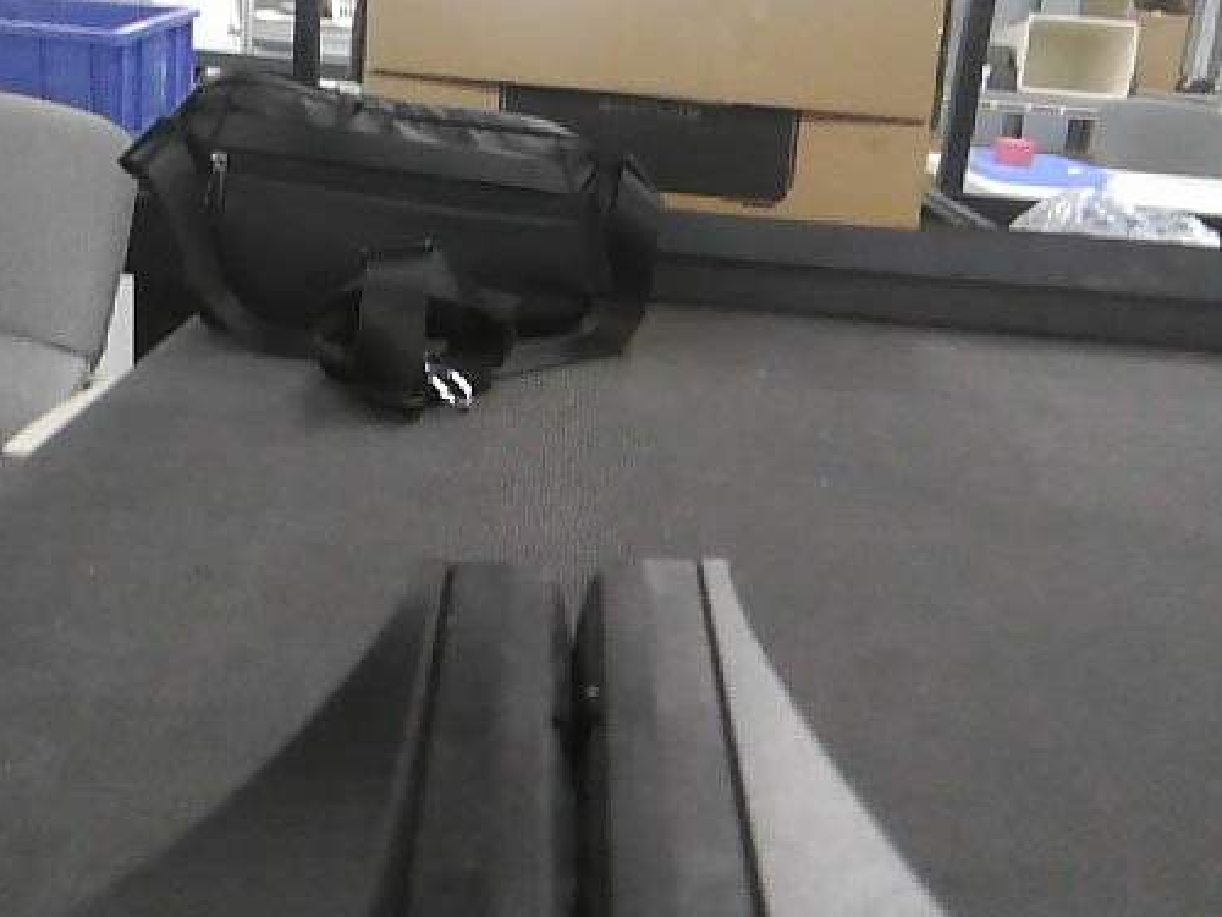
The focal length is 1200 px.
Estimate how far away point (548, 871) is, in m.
0.076
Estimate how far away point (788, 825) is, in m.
0.078
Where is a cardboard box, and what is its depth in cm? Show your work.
Position in the image: (744, 57)
Edge pixels: (362, 42), (939, 93)
Size in pixels = √((939 − 362)² + (93 − 42)²) = 579 px
True size ≈ 46.0 cm
Depth = focal length × true size / size in pixels = 1200 × 46.0 / 579 = 95.3 cm
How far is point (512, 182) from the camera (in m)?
0.820
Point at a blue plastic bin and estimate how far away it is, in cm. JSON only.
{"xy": [108, 57], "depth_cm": 147.3}
